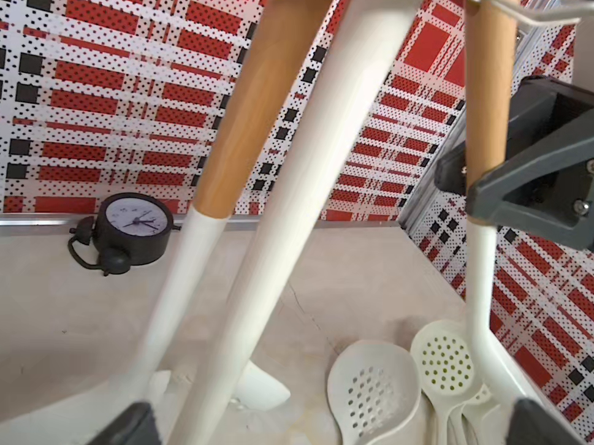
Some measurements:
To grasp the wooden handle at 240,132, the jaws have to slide left.
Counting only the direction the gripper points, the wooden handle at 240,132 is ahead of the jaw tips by 3.3 in.
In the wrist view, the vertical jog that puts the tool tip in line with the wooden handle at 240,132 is 1.4 in up.
